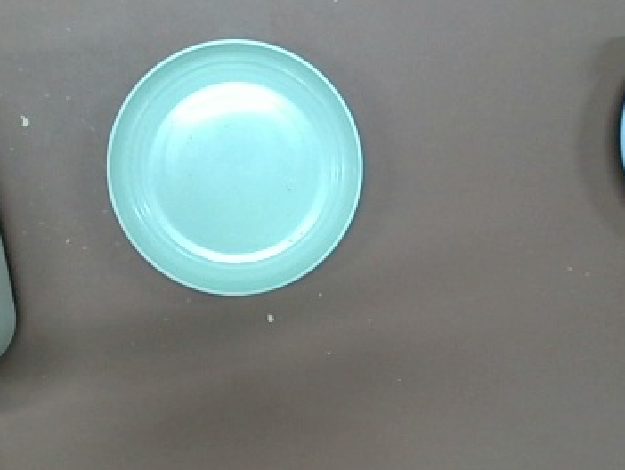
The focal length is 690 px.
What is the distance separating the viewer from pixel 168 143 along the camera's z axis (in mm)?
543

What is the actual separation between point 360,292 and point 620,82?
0.906 feet

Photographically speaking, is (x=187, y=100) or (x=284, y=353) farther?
(x=284, y=353)

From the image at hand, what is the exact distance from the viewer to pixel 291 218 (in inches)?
22.10

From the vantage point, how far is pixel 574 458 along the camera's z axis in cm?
62.5

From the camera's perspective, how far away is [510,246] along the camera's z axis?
1.944 feet

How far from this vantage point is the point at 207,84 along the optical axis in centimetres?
53.8

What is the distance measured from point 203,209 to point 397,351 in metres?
0.205

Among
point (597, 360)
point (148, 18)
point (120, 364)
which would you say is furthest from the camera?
point (597, 360)

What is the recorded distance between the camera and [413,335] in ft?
1.949

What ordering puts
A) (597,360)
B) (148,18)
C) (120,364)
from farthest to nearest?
(597,360), (120,364), (148,18)

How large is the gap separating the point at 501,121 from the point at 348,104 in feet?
0.419

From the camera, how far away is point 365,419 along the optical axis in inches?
23.61

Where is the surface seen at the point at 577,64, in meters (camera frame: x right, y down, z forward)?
(0.216, -0.139, 0.578)

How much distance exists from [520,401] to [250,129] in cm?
33.3

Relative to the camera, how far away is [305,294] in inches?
22.80

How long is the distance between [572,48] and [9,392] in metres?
0.546

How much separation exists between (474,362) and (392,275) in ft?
0.350

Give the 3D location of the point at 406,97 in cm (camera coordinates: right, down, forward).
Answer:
(7.6, -11.2, 56.6)

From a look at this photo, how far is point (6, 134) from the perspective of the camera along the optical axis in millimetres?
535

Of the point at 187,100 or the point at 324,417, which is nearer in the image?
the point at 187,100

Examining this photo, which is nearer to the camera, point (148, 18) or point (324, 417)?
point (148, 18)

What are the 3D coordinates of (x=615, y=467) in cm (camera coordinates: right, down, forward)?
(27.1, 20.9, 63.1)
